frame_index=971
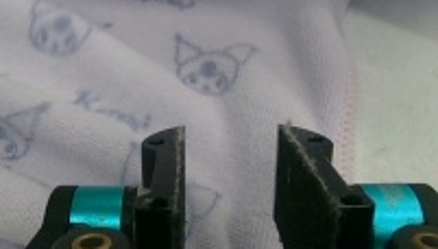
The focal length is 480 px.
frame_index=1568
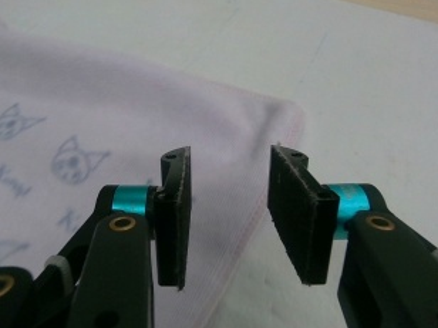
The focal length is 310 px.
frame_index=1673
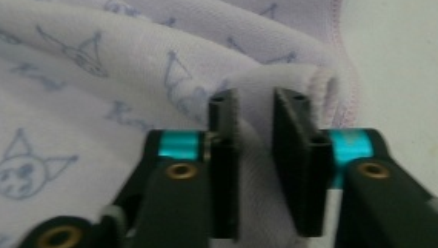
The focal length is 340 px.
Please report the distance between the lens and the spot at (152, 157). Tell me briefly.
7.9 cm or so.
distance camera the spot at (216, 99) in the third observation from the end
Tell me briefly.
I'd say 14.3 cm.
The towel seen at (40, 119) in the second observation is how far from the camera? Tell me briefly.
It's roughly 17.9 cm from the lens.
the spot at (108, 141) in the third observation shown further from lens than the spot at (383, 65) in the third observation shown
No
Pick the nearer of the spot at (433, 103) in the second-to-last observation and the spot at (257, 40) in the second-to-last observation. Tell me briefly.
the spot at (433, 103) in the second-to-last observation
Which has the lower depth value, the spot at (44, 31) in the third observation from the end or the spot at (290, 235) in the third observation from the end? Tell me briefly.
the spot at (290, 235) in the third observation from the end
